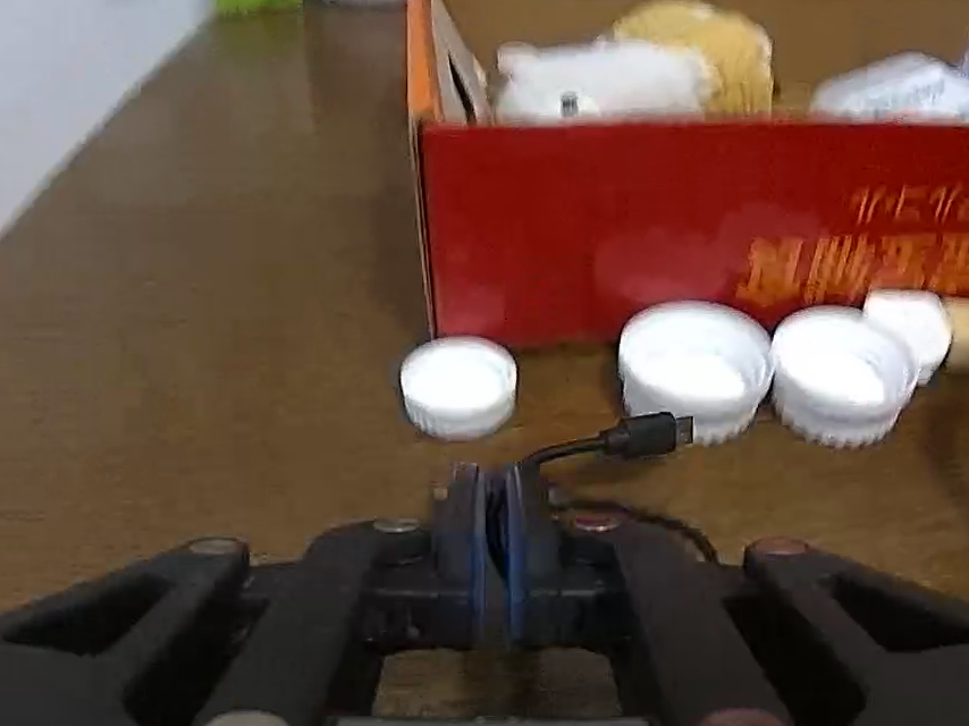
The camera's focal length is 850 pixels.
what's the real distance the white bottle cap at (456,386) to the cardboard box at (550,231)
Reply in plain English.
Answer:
In the real scene, the white bottle cap at (456,386) and the cardboard box at (550,231) are separated by 46 mm, point to point.
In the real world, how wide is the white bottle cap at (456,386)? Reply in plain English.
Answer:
The physical width of the white bottle cap at (456,386) comes out to 29 mm.
